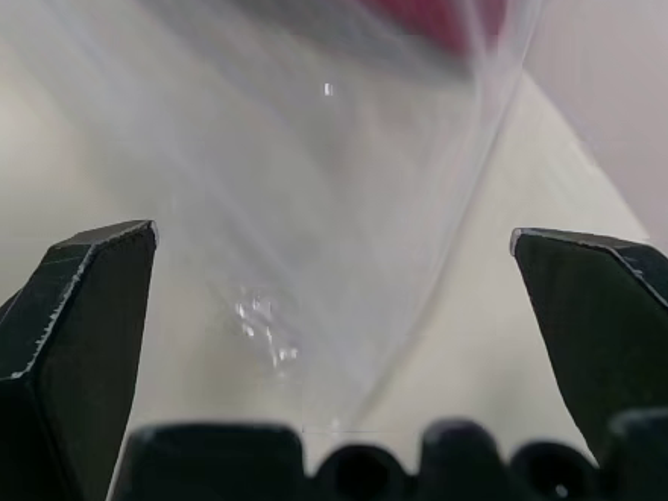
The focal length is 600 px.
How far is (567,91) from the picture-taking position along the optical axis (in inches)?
9.34

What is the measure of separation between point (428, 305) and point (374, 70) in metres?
0.083

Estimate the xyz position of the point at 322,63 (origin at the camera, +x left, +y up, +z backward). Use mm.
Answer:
(4, 61, -192)

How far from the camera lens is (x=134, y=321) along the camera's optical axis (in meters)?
0.088

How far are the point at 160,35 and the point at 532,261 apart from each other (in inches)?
5.14

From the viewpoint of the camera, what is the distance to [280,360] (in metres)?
0.147

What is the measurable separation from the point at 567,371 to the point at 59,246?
2.88 inches

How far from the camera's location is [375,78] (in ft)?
0.654

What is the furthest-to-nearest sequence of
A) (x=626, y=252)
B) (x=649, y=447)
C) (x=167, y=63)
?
1. (x=167, y=63)
2. (x=626, y=252)
3. (x=649, y=447)

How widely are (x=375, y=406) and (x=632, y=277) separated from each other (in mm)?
89

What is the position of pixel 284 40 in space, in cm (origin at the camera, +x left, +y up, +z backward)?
(1.6, 6.8, -18.9)

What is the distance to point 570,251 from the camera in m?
0.088

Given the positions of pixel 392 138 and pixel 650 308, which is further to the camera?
pixel 392 138

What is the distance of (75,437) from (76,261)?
20 mm

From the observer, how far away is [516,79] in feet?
0.746

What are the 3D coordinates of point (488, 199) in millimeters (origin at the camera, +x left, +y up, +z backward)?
(-50, 17, -198)

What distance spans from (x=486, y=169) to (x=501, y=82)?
4.1 centimetres

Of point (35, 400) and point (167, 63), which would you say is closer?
point (35, 400)

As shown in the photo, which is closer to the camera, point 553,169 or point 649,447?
point 649,447

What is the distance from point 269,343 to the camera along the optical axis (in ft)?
0.484

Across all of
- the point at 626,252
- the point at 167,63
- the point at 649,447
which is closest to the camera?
the point at 649,447

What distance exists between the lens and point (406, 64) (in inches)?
8.12

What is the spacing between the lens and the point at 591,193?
22.0 centimetres
